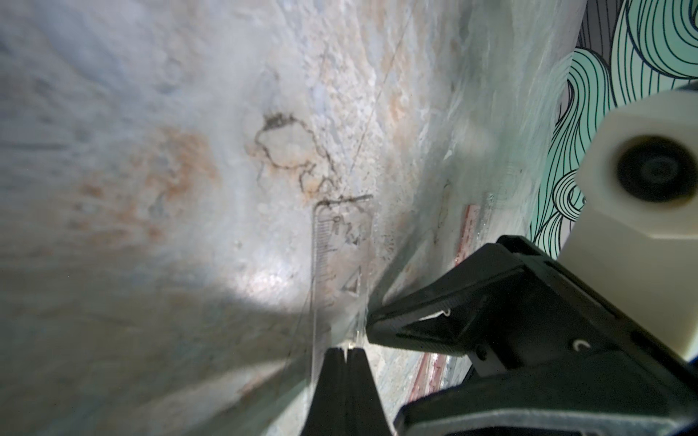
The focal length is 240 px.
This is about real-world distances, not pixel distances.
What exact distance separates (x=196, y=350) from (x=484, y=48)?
200mm

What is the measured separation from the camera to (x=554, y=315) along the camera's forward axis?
0.378ft

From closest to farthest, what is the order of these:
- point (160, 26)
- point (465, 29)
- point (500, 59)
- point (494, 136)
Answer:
1. point (160, 26)
2. point (465, 29)
3. point (500, 59)
4. point (494, 136)

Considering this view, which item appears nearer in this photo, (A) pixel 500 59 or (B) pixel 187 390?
(B) pixel 187 390

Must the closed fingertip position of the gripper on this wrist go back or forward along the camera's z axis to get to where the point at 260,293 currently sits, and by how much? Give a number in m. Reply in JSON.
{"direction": "back", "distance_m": 0.024}

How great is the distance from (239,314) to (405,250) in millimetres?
91

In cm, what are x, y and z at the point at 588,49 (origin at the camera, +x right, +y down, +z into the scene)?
(50.0, -33.1, 49.9)

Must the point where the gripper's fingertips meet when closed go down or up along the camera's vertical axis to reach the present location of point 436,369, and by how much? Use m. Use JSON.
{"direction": "down", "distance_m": 0.081}

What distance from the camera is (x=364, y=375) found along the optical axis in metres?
0.078

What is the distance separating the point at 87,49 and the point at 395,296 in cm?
13.6

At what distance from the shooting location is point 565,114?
539 millimetres

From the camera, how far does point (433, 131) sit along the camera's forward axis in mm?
126

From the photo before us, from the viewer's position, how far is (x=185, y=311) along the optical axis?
0.187 feet

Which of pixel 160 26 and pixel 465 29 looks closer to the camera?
pixel 160 26

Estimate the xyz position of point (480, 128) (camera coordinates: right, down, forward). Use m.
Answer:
(0.099, -0.063, 0.176)

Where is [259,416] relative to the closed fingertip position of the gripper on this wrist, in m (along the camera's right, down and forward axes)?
(-0.028, 0.010, -0.014)

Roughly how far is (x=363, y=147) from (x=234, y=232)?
0.053 metres

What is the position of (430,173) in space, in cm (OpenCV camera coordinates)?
(4.8, -2.5, 13.4)

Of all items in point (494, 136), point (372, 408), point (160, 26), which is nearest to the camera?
point (160, 26)

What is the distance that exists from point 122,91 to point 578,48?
0.769 m

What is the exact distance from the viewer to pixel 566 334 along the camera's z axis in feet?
0.361

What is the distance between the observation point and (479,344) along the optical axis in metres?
0.153

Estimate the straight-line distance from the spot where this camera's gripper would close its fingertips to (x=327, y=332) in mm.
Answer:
11

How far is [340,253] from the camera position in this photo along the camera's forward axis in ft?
0.305

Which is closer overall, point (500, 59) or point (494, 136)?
point (500, 59)

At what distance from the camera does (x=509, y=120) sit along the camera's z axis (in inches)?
9.00

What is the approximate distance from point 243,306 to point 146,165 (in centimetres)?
4.0
